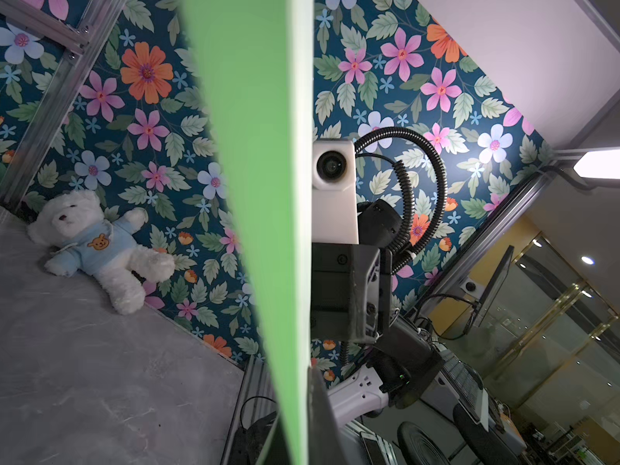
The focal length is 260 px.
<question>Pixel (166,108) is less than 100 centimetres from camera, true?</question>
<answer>Yes</answer>
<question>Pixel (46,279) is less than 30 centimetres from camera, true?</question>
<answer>No</answer>
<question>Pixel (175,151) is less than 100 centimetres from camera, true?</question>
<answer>Yes</answer>
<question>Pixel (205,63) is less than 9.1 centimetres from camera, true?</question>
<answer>Yes</answer>
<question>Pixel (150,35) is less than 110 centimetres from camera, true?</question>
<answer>Yes</answer>
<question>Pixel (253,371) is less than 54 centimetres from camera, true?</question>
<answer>No</answer>
